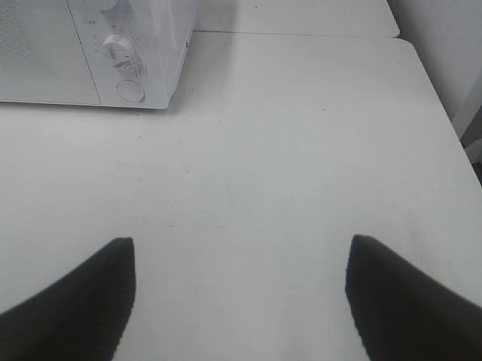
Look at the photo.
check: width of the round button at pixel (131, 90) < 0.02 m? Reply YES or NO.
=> NO
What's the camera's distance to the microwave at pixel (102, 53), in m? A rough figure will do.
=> 0.44 m
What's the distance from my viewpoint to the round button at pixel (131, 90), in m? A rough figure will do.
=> 0.50 m
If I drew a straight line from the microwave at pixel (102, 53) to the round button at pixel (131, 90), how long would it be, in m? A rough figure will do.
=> 0.07 m
